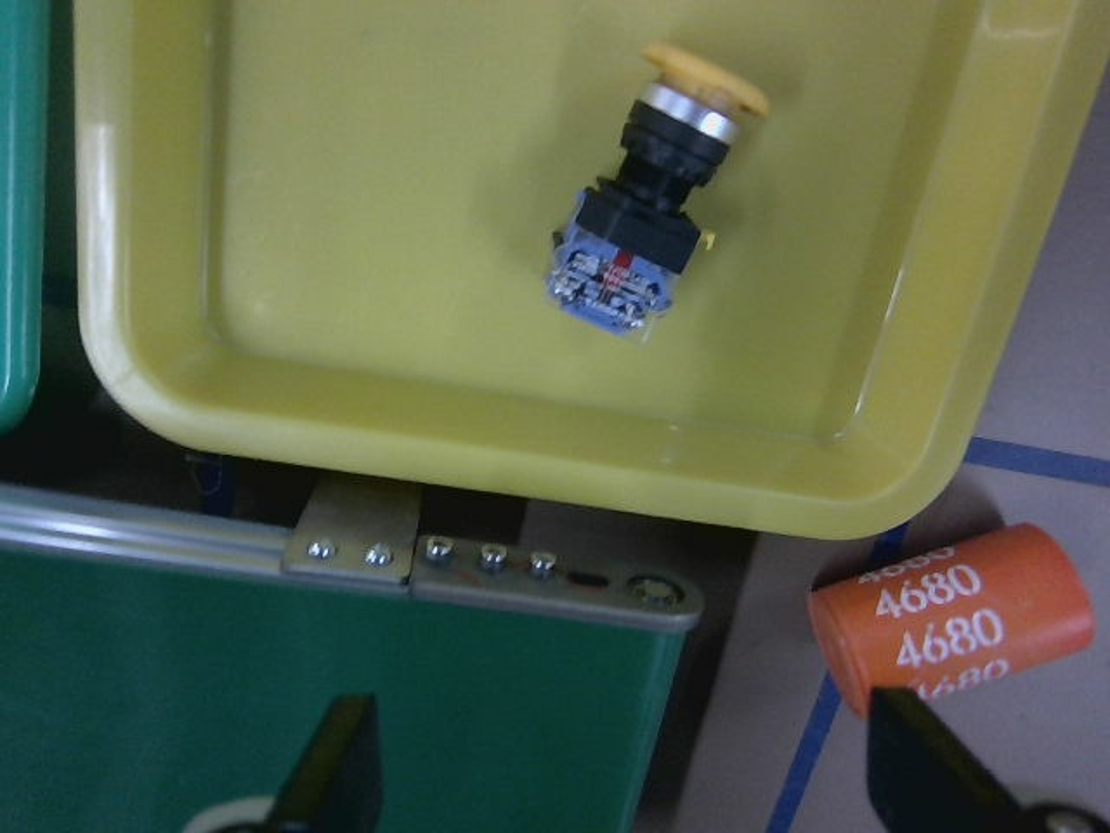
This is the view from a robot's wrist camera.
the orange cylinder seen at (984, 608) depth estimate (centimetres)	26.9
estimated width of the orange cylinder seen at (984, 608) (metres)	0.046
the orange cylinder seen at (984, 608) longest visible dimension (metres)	0.086
